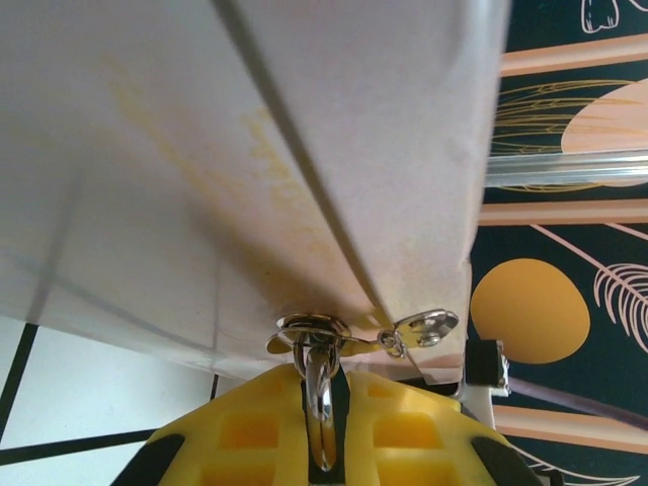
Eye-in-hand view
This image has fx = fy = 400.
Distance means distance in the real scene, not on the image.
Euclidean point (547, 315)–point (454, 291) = 69.4cm
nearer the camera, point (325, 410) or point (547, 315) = point (325, 410)
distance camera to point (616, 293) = 63.3cm
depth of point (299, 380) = 8.5cm
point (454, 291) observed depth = 6.4cm
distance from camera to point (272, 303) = 7.2cm
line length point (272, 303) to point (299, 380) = 2.2cm
